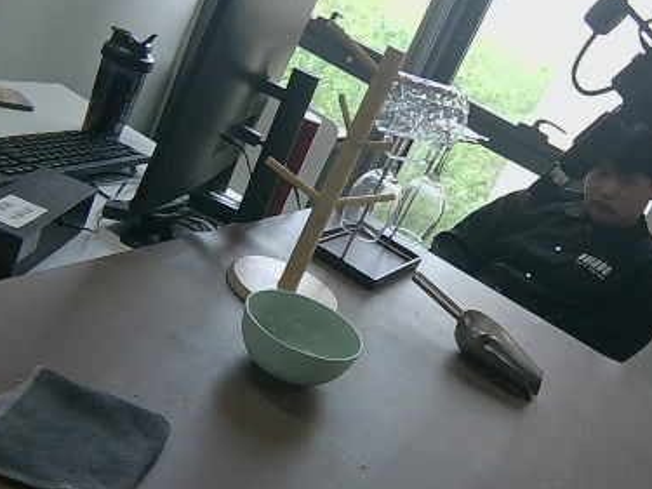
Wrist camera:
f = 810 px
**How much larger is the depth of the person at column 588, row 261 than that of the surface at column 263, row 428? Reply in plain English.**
Close to 1.16 m.

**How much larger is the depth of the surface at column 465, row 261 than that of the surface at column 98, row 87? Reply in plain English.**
Close to 0.53 m.

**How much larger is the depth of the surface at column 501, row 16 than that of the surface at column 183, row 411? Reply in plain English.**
Close to 2.03 m.

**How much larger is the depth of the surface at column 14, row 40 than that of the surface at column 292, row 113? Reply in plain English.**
Close to 1.17 m.

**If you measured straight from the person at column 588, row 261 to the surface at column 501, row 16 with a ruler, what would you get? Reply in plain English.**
Estimated: 1.19 m.

